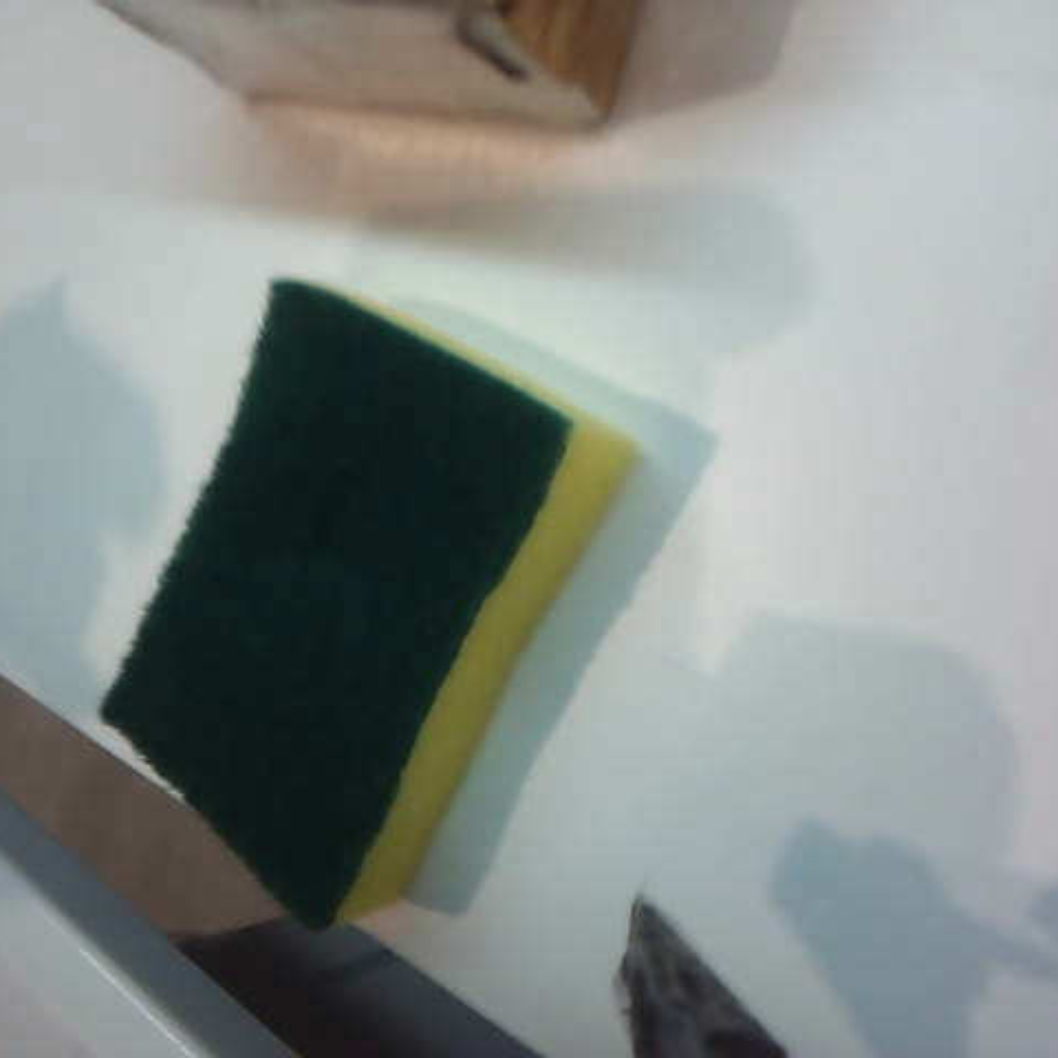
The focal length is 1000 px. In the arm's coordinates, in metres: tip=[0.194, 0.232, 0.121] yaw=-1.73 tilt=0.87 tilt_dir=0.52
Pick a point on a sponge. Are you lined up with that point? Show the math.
Sponge: pixel (402, 505)
Going straight down, the gripper lands at: (671, 791)
Error right in the image ≈ -0.037 m
Error up in the image ≈ 0.048 m
Image right, in the arm's axes = (cos(yaw), sin(yaw)) = (cos(-1.73), sin(-1.73)) = (-0.159, -0.987)
Image up, in the arm's axes = (-sin(yaw), cos(yaw)) = (0.987, -0.159)
Move = error right * image right + error up * image up = -0.037 * (-0.159, -0.987) + 0.048 * (0.987, -0.159) = (0.053, 0.029) m
Target = tip + move = (0.194, 0.232) + (0.053, 0.029) = (0.247, 0.261) m
Distance to move = sqrt(0.053^2 + 0.029^2) = 0.060 m
Lined up (within 0.02 m)? 0.060 >= 0.02, so no
